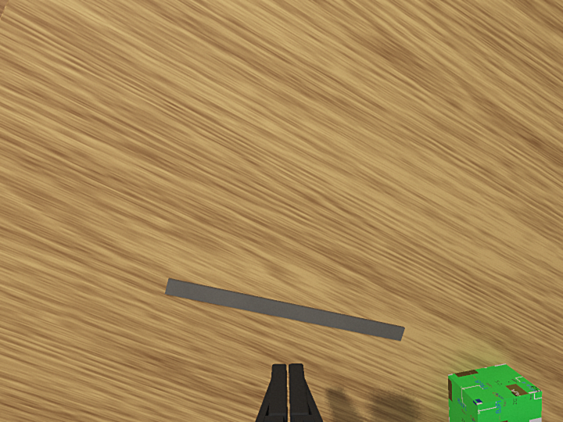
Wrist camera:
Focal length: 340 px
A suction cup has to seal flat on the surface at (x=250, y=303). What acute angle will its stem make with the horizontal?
About 90 degrees.
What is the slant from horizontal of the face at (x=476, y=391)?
About 90 degrees.
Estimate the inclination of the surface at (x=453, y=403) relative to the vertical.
About 0 degrees.
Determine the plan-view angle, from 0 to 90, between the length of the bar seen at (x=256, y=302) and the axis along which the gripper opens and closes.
About 17 degrees.
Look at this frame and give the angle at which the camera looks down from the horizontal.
About 78 degrees.
